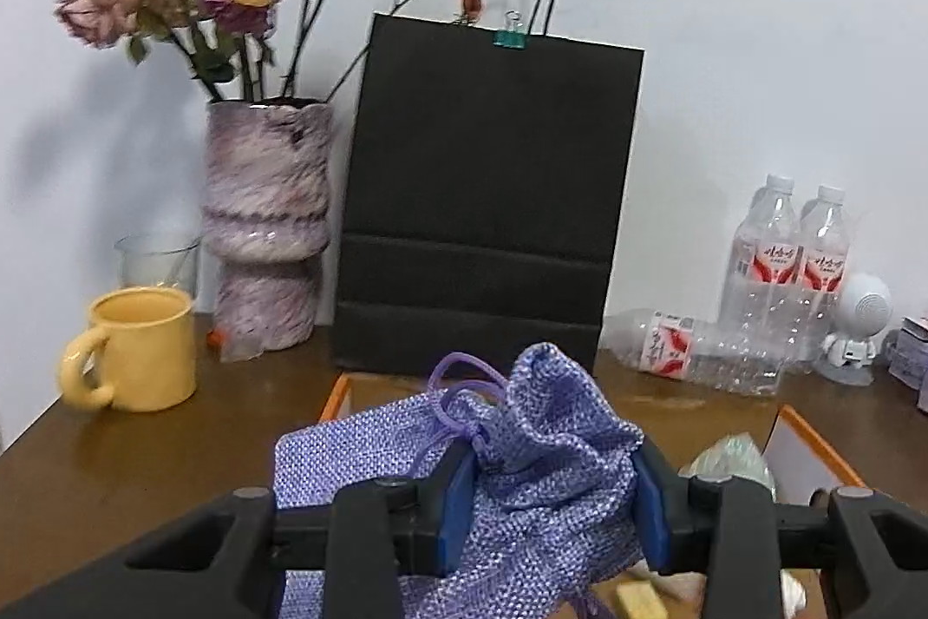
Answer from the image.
> If the camera were focused on the yellow mug, would switching to the purple knitted drawstring pouch mean focusing nearer?
yes
> If I tell someone to run a cable straight from the camera to one object, which needs less cable, the yellow mug or the purple knitted drawstring pouch?
the purple knitted drawstring pouch
> Suppose the yellow mug and the black paper bag at <489, 158> traded containers that were each made to measure. Which would end up with spare room, the yellow mug or the black paper bag at <489, 158>?
the yellow mug
> In standard image pixel coordinates, would the check x(the yellow mug) > x(the purple knitted drawstring pouch) pass?
no
> To widen the gap between the yellow mug and the purple knitted drawstring pouch by moving only the yellow mug, should it be shoved left or right in the image?
left
